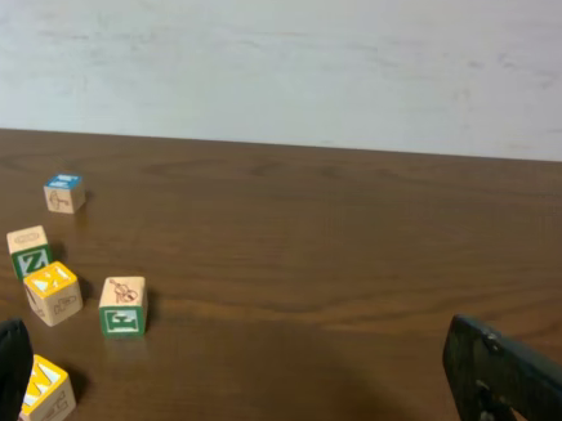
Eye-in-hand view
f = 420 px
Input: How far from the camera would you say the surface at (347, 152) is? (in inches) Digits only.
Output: 24.0
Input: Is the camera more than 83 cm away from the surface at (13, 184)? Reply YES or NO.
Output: NO
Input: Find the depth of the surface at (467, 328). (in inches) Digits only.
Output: 3.7
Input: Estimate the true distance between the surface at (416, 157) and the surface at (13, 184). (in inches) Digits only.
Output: 20.7
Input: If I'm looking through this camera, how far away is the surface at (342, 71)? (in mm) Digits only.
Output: 553
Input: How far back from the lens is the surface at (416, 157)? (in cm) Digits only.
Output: 61.2
